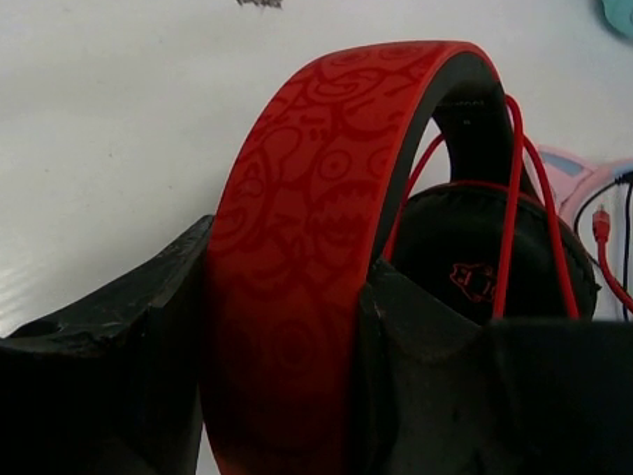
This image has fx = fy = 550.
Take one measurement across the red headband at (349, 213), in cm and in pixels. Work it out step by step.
Actual span ≈ 10.0 cm
Edge pixels: (221, 471), (436, 42)
Span in pixels = sqrt((436 - 221)^2 + (471 - 42)^2) = 480 px
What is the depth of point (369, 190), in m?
0.098
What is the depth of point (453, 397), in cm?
4.2
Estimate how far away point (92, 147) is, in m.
0.260
